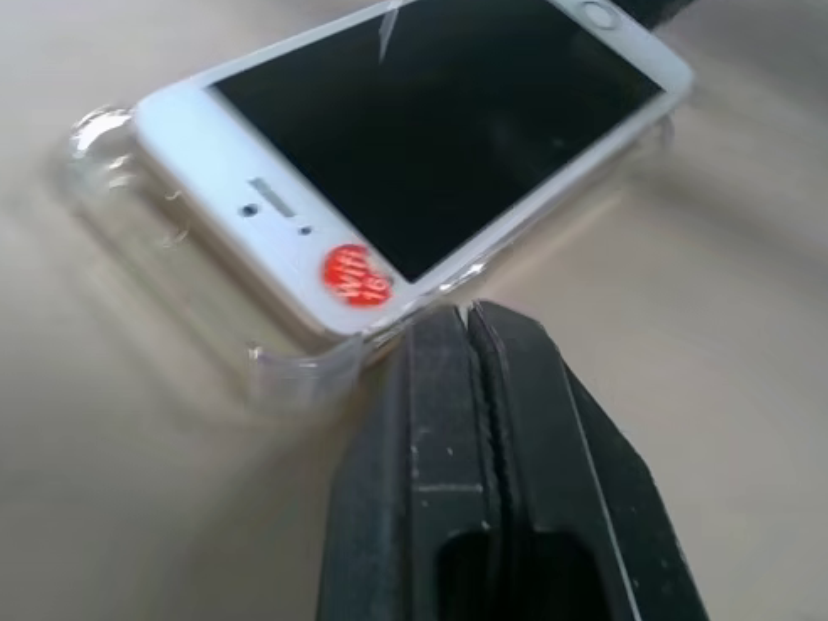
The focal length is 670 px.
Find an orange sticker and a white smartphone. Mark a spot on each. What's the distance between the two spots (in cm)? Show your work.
Orange sticker: at (350, 276), depth: about 10.9 cm
White smartphone: at (325, 159), depth: about 12.1 cm
Difference across the image: about 2.3 cm
Depth difference = 12.1 - 10.9 = 1.2 cm
Distance = sqrt(difference across the image^2 + depth difference^2) = sqrt(2.3^2 + 1.2^2) = 2.6 cm
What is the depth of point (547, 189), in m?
0.132
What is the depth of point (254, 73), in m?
0.129
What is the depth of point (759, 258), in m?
0.147
